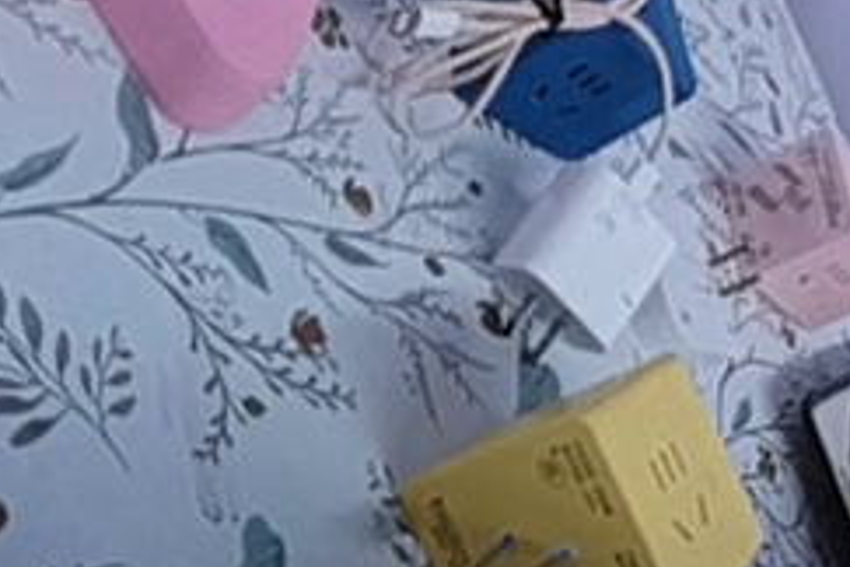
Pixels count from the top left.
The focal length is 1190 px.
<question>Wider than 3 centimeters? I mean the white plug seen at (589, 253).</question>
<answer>yep</answer>
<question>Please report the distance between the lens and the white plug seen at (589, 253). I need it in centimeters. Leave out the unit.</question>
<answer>34.0</answer>
